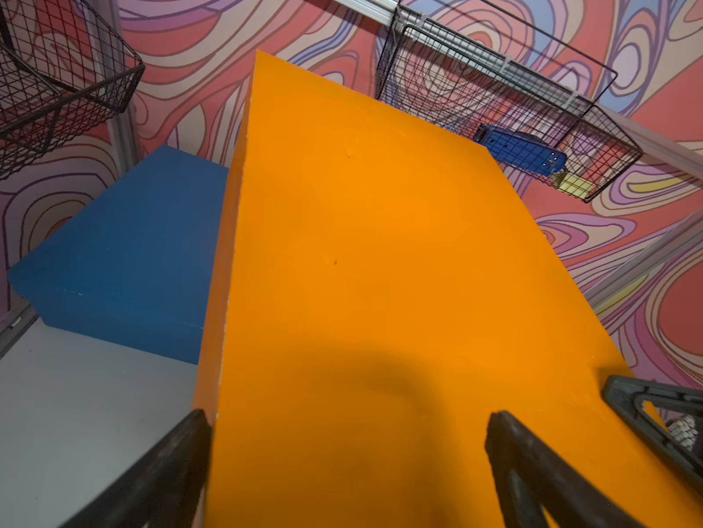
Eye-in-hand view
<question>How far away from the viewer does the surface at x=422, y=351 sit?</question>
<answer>132 mm.</answer>
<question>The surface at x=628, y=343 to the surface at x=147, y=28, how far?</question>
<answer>1184 mm.</answer>
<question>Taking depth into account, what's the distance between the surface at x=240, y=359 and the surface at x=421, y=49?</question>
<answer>555 mm.</answer>
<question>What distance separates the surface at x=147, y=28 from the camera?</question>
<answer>487 mm.</answer>
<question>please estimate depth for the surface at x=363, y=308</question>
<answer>131 mm.</answer>
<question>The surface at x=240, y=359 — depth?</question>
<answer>102 mm.</answer>
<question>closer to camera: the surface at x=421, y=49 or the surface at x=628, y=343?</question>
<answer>The surface at x=421, y=49.</answer>
